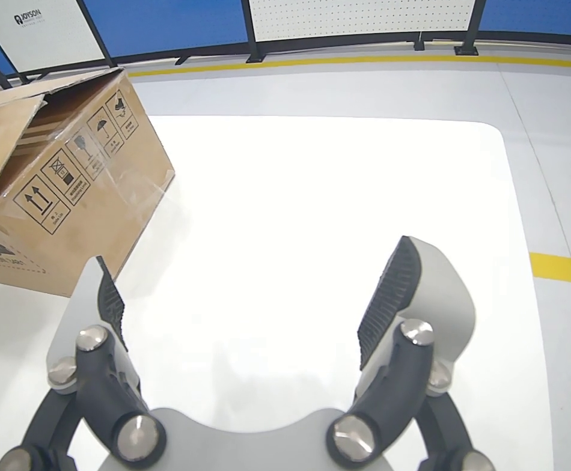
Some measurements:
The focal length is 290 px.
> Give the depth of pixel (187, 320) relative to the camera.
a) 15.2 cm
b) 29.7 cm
b
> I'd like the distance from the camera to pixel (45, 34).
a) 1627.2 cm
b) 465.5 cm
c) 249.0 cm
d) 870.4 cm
c
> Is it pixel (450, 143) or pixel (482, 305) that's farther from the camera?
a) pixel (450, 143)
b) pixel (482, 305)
a
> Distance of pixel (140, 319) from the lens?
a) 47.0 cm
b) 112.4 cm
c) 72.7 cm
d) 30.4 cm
d
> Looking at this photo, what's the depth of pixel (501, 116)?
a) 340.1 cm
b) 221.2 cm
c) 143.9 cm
c
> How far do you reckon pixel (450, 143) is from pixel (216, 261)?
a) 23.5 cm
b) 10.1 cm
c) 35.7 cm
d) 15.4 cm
c
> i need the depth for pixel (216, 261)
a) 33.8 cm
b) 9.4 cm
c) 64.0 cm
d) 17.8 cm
a
